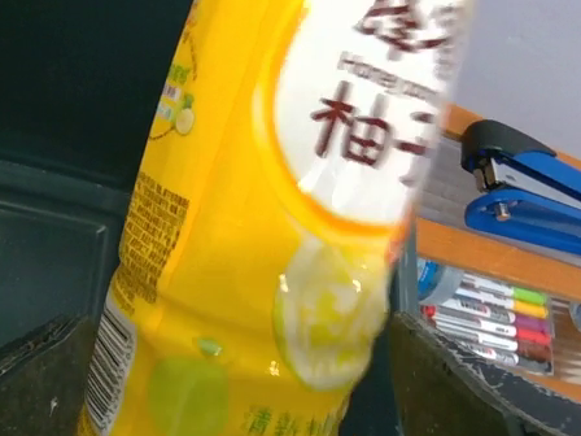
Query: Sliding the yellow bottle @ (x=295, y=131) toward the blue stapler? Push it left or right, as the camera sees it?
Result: right
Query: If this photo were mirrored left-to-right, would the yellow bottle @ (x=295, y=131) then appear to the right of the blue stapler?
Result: yes
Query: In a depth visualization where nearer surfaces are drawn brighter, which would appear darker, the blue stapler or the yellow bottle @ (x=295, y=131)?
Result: the blue stapler
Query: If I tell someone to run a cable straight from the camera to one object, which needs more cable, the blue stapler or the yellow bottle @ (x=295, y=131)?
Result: the blue stapler
